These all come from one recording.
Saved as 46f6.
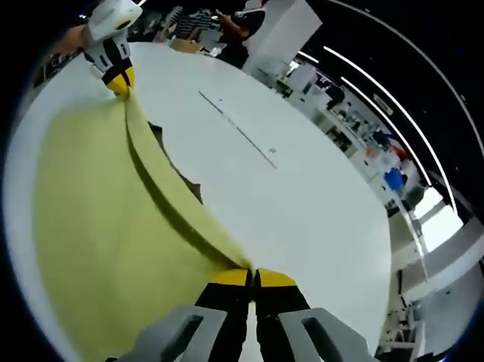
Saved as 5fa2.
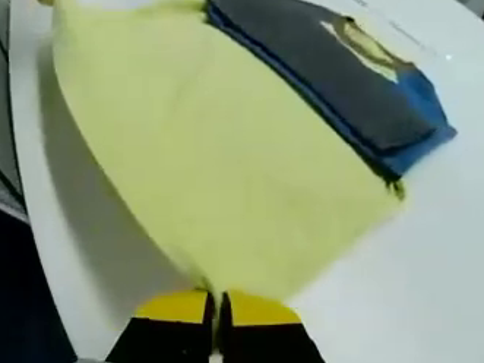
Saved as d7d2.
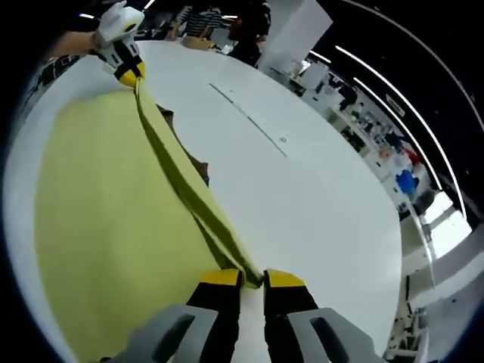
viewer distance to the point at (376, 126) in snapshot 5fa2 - 0.271m
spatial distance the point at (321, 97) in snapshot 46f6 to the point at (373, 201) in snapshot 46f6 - 1.902m
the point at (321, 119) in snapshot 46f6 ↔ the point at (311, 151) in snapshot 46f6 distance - 2.339m
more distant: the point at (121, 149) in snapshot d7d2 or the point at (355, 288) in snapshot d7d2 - the point at (355, 288) in snapshot d7d2
